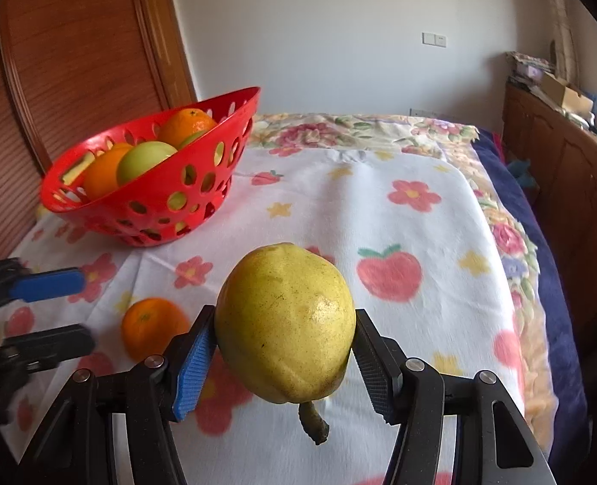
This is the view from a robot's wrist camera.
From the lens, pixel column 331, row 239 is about 20.6 centimeters away.
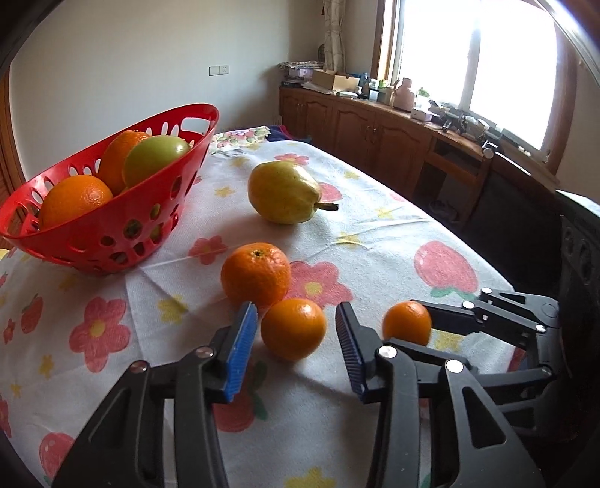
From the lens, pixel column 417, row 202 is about 124.1 centimeters away.
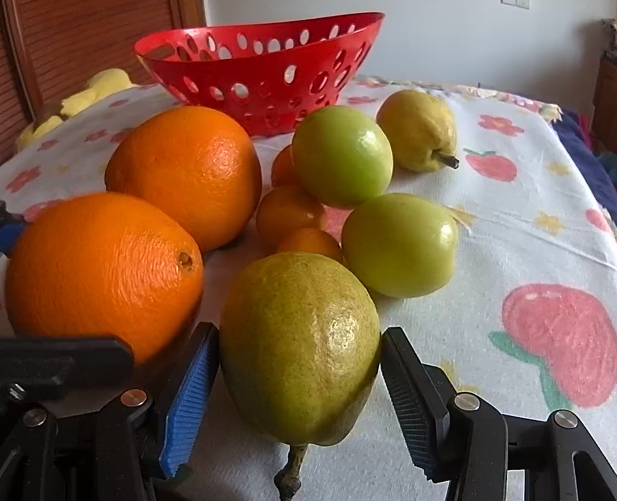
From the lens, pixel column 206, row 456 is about 11.4 centimeters away.
